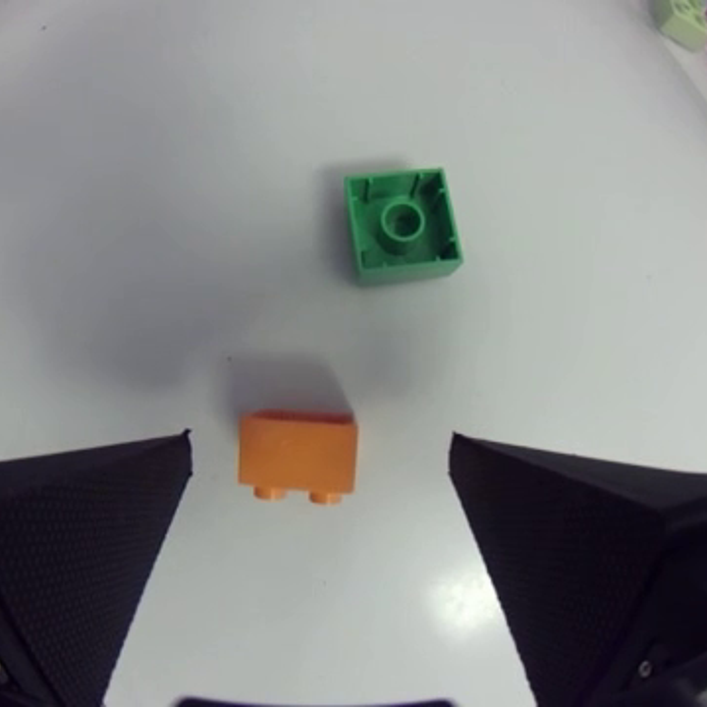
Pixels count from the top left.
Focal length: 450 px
Sliding the orange brick at (297, 444) over to the green brick at (407, 246) would move it in the image in this vertical direction: up.
Moving the green brick at (407, 246) over to the orange brick at (297, 444) requires a horizontal shift in the frame to the left.
